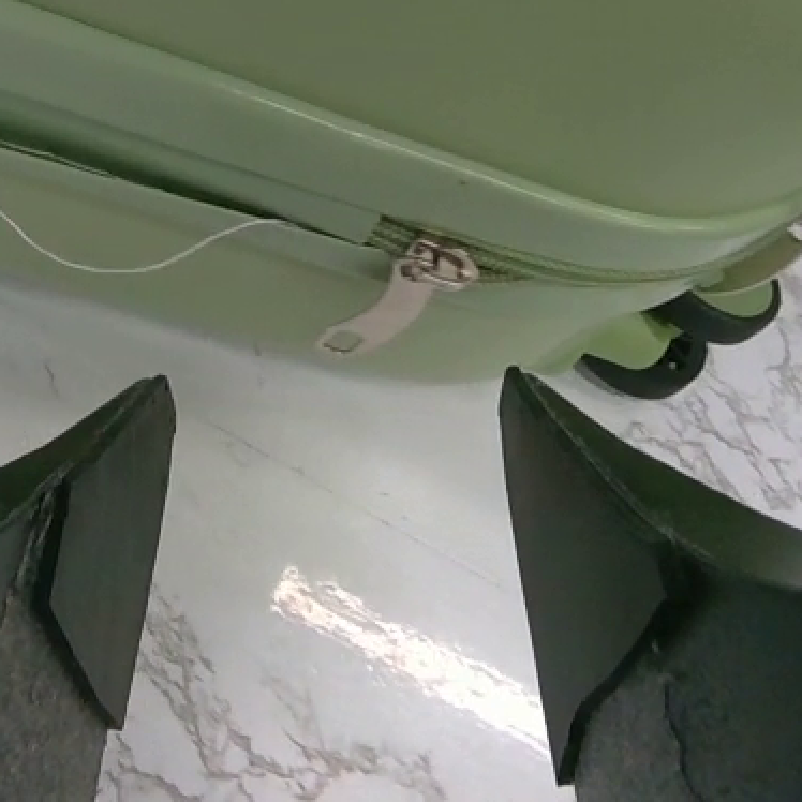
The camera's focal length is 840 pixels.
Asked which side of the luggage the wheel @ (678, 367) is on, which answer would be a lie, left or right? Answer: Left.
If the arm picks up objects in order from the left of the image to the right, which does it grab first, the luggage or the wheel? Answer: The luggage.
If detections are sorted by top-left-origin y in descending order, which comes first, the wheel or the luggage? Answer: The wheel.
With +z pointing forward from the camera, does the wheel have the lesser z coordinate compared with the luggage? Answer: No.
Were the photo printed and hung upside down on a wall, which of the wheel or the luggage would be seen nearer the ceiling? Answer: The wheel.
